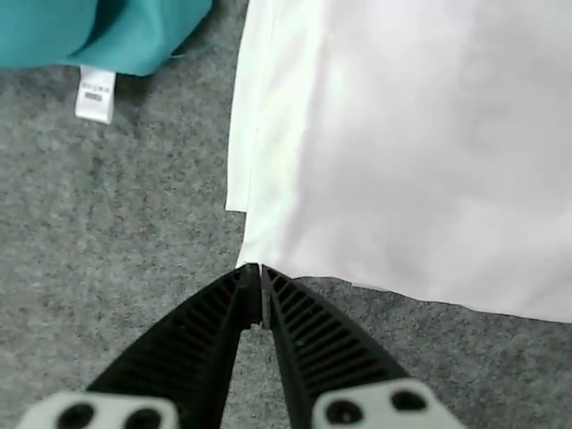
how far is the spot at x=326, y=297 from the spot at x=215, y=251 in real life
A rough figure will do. about 52 millimetres
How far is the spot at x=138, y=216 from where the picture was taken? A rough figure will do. about 159 millimetres
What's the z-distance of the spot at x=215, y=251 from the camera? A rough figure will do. about 165 millimetres
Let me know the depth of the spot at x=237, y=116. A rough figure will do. about 145 millimetres
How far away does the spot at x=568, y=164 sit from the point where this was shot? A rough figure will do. about 152 millimetres
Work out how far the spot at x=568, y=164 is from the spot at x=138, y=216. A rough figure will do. about 164 millimetres
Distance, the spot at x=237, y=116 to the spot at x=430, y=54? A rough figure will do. about 69 millimetres
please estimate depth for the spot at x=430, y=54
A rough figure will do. about 137 millimetres
